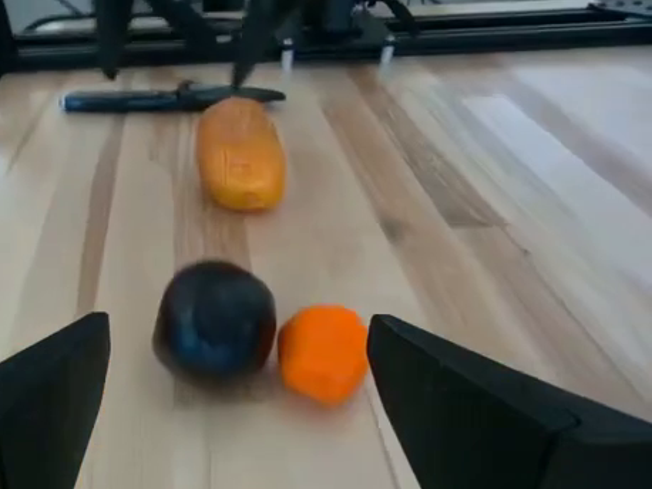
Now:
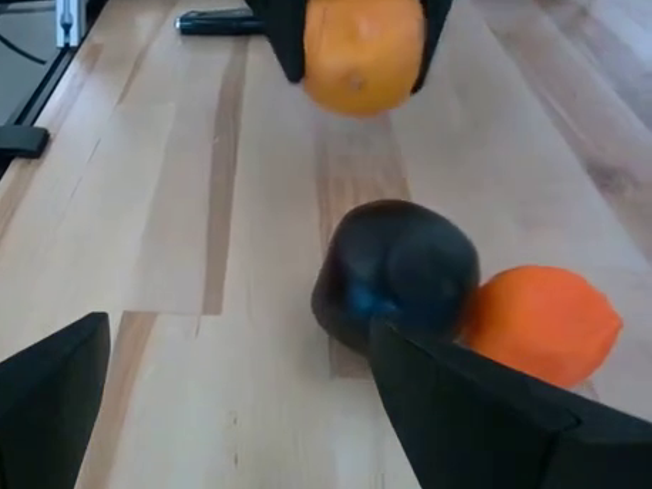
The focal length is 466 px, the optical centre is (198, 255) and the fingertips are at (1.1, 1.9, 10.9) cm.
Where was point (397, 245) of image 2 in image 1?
[209, 297]
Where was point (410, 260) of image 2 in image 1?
[219, 309]
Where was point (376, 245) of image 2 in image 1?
[193, 298]
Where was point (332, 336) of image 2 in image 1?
[170, 372]
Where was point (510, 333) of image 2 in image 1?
[300, 361]
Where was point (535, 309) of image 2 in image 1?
[317, 341]
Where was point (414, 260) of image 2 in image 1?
[222, 309]
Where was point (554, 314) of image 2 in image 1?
[327, 343]
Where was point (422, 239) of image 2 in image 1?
[227, 291]
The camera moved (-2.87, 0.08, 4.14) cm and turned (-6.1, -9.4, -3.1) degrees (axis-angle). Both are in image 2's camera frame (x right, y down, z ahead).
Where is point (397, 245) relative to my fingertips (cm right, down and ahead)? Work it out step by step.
Match in image 1: (209, 297)
Lens distortion: small
Corrected for the turn = (209, 297) rotated by (6.1, 9.4, 3.1) degrees = (285, 250)
Disparity in x = 285 - 397 = -112 px
Pixels from centre = 285 - 198 = 87 px
Depth = (focal length · move right - pixels from centre · move ahead) / disparity = (466 · (-2.87) - 87 · 4.14) / (-112) = (-1337.42 - 360.18) / (-112) = -1697.6 / (-112) = 15.2 cm
Right of the camera = (x - centre x) · depth / focal length = (397 - 198) · 15.2 / 466 = 6.5 cm
Down from the camera = (y - centre y) · depth / focal length = (245 - 255) · 15.2 / 466 = -0.3 cm
Offset = (right, down, depth) - fingertips = (6.5, -0.3, 15.2) - (1.1, 1.9, 10.9) = (5.4, -2.2, 4.3) cm
Between the fingers? no
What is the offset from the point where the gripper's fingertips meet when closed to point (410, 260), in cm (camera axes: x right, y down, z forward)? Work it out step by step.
Match in image 1: (219, 309)
Lens distortion: small
Corrected for the turn = (219, 309) rotated by (6.1, 9.4, 3.1) degrees = (295, 263)
Disparity in x = 295 - 410 = -115 px
Pixels from centre = 295 - 198 = 97 px
Depth = (focal length · move right - pixels from centre · move ahead) / disparity = (466 · (-2.87) - 97 · 4.14) / (-115) = (-1337.42 - 401.58) / (-115) = -1739 / (-115) = 15.1 cm
Right of the camera = (x - centre x) · depth / focal length = (410 - 198) · 15.1 / 466 = 6.9 cm
Down from the camera = (y - centre y) · depth / focal length = (260 - 255) · 15.1 / 466 = 0.2 cm
Offset = (right, down, depth) - fingertips = (6.9, 0.2, 15.1) - (1.1, 1.9, 10.9) = (5.8, -1.7, 4.2) cm
Between the fingers? no
